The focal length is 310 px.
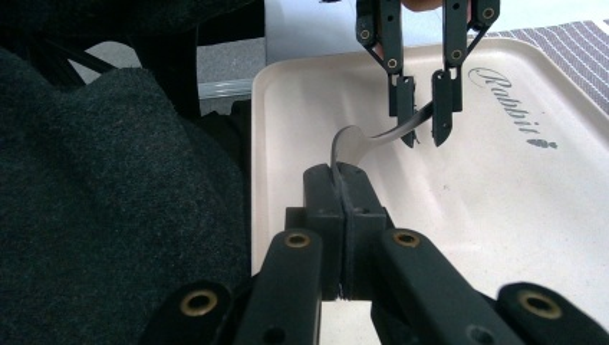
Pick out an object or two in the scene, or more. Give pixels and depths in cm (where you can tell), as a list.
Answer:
- metal spoon (372, 141)
- beige tray (501, 216): 19.9 cm

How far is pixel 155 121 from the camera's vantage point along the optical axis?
21.2 cm

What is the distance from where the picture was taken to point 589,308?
164 millimetres

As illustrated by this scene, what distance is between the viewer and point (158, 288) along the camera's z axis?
0.571ft

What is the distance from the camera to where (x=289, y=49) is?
1.090 feet

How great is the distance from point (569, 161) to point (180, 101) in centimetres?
43.3

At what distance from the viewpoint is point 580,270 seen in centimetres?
17.6

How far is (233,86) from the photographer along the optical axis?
1.408m

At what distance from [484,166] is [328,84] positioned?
14.9 cm

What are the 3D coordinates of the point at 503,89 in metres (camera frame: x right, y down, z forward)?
(0.174, -0.072, 0.269)

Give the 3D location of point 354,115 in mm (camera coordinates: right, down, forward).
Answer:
(43, -49, 264)

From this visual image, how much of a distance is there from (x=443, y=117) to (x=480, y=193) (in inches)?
2.76

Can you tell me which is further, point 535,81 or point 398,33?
point 535,81

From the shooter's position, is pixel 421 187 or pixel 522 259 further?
pixel 421 187

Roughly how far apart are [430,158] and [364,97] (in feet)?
0.273

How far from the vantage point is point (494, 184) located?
0.213m

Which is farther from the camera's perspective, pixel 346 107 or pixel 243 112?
pixel 243 112

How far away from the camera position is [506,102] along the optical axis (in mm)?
259
